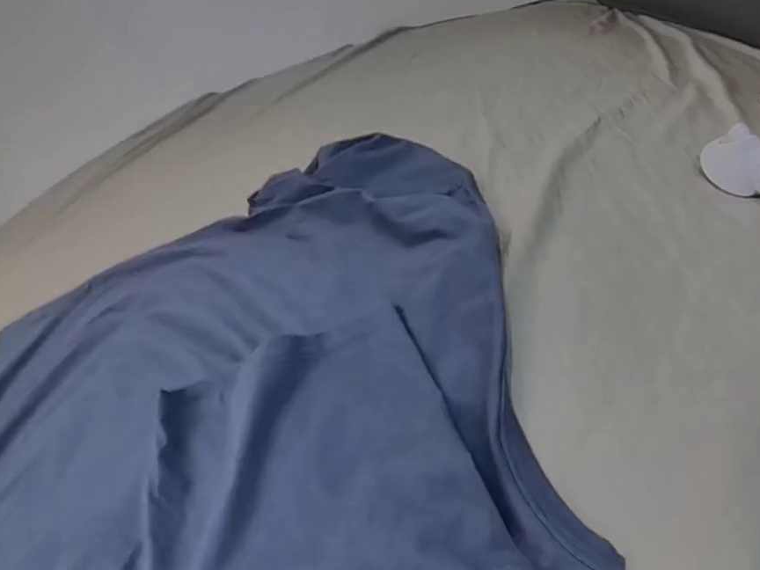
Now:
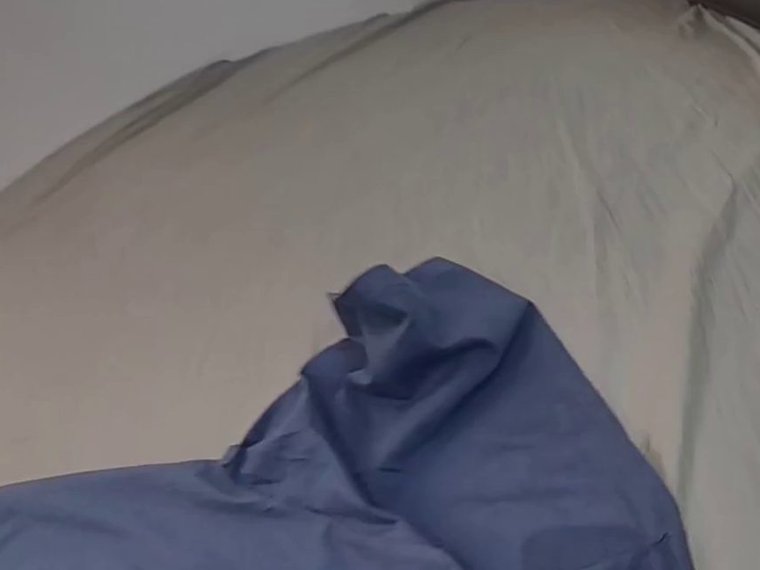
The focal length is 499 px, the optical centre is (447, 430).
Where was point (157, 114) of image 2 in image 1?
[159, 138]
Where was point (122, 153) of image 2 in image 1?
[131, 169]
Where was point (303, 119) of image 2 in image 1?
[285, 124]
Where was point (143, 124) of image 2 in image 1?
[147, 146]
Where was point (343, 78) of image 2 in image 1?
[315, 94]
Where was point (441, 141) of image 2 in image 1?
[388, 123]
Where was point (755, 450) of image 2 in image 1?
[590, 243]
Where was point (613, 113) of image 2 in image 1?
[518, 90]
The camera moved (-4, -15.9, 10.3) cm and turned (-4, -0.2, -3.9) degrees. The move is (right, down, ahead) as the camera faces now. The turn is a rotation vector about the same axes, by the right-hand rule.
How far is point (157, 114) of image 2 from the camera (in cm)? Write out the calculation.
Same point in image 1: (159, 138)
Lens distortion: too large to triangulate
Depth: about 78.0 cm
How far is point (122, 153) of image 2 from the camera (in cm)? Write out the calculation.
Same point in image 1: (131, 169)
Lens distortion: too large to triangulate
Depth: about 70.2 cm
